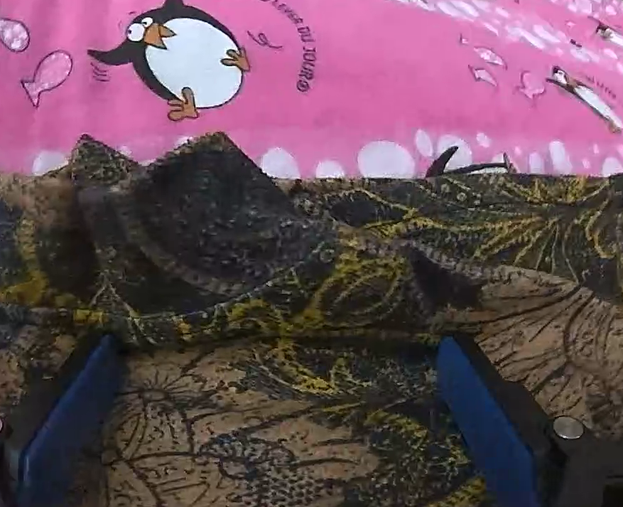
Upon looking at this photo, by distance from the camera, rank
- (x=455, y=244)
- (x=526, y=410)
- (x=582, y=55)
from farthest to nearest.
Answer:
(x=582, y=55), (x=455, y=244), (x=526, y=410)

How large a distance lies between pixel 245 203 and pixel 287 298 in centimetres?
2.2

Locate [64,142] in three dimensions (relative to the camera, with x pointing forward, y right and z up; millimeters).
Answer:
(118, -77, 34)

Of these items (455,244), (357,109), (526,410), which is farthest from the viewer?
(357,109)

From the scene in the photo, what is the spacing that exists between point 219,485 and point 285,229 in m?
0.057

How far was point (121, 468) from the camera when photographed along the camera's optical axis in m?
0.082

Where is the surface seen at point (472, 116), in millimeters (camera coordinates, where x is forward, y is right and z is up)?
(149, 61, 50)

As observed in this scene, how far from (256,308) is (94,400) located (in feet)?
0.137

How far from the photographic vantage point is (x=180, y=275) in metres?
0.089

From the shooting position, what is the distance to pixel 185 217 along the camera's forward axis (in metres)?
0.089

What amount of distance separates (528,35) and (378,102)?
15.1 centimetres

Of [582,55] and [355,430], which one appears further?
[582,55]

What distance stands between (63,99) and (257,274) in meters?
0.091

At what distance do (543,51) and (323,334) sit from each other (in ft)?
0.695

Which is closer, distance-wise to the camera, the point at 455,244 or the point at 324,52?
the point at 455,244

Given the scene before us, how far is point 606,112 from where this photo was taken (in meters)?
0.180

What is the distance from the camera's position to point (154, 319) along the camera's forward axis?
0.090 meters

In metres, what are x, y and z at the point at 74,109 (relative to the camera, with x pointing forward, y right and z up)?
(0.120, -0.075, 0.045)

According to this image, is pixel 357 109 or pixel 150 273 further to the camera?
pixel 357 109

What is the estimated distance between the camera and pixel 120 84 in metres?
0.125

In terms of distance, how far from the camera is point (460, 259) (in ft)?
0.344

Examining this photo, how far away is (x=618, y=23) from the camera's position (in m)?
0.320

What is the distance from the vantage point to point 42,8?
11.7 cm
